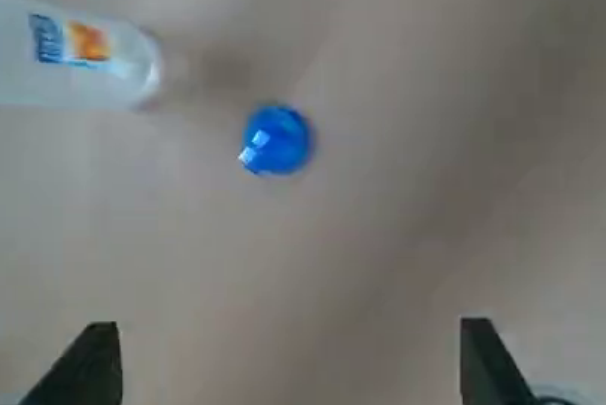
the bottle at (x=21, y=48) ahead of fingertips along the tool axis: 295 mm.
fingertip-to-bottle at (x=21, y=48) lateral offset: Left: 227 mm.
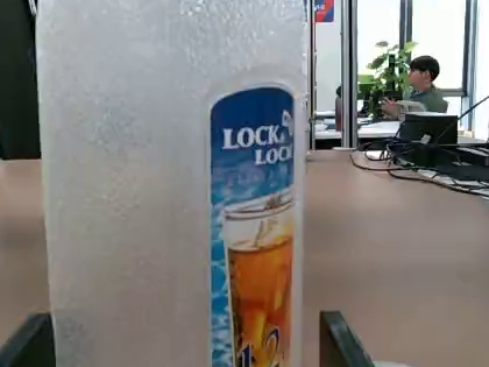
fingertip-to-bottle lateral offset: Left: 5 mm.
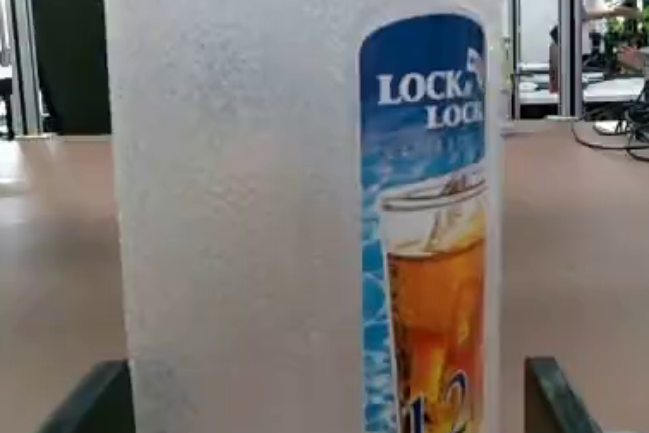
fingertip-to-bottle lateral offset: Left: 3 mm.
